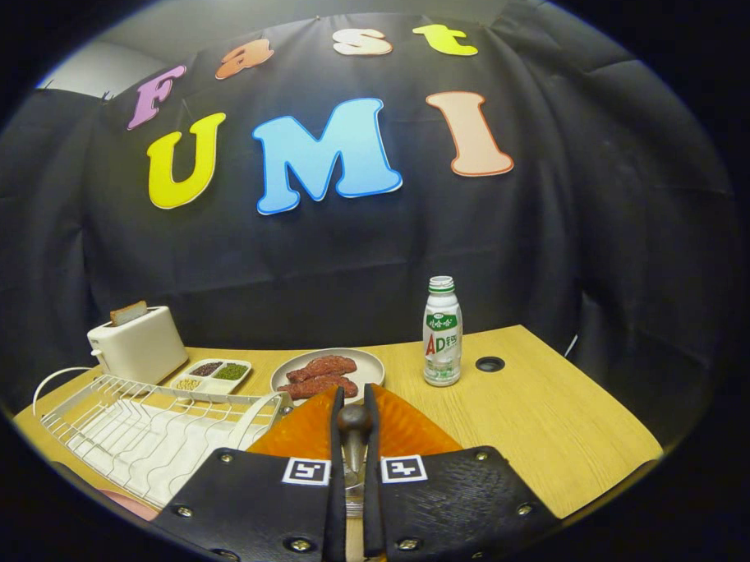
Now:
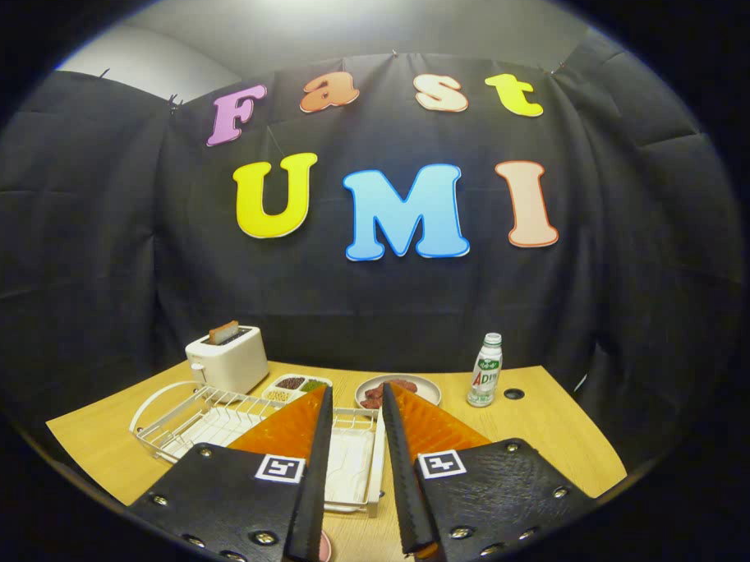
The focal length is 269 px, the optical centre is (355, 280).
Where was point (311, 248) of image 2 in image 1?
[221, 210]
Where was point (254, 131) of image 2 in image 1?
[170, 106]
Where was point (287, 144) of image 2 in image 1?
[199, 110]
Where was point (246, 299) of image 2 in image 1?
[160, 278]
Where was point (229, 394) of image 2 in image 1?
[135, 384]
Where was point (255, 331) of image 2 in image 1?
[162, 310]
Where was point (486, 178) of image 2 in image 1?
[416, 110]
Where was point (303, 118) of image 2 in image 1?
[217, 85]
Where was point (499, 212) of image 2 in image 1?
[436, 142]
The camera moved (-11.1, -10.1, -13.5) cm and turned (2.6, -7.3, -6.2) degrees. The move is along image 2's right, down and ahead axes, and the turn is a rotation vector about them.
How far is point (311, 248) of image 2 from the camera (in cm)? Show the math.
Same point in image 1: (221, 210)
Lens distortion: too large to triangulate
Depth by eye ≈ 77.5 cm
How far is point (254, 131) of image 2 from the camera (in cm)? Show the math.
Same point in image 1: (170, 106)
Lens distortion: too large to triangulate
Depth by eye ≈ 77.9 cm
